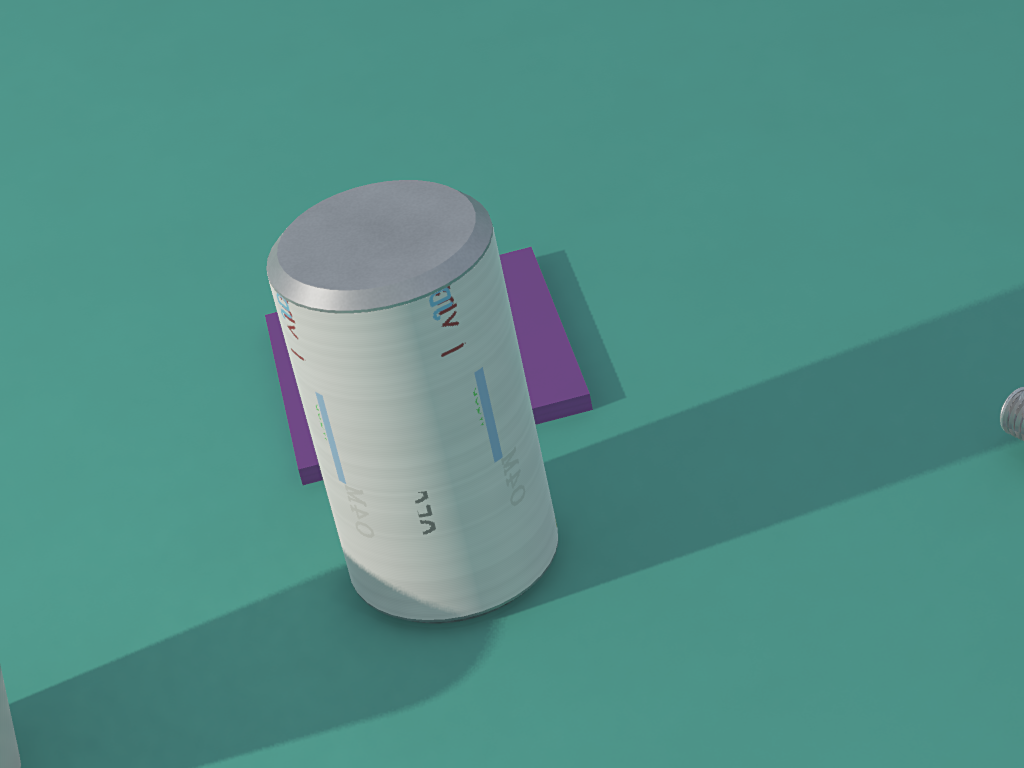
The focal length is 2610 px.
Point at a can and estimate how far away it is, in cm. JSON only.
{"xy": [416, 398], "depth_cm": 73.9}
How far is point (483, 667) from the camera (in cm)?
77.2
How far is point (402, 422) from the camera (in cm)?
74.4
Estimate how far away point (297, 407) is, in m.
0.889
